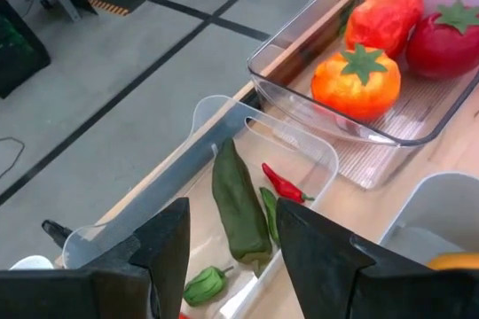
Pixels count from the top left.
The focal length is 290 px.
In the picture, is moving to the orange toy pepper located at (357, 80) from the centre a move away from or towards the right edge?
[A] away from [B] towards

B

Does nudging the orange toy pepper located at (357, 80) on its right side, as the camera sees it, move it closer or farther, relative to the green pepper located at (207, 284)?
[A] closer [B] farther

A

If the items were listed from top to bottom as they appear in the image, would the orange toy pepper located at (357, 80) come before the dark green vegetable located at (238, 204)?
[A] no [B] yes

B

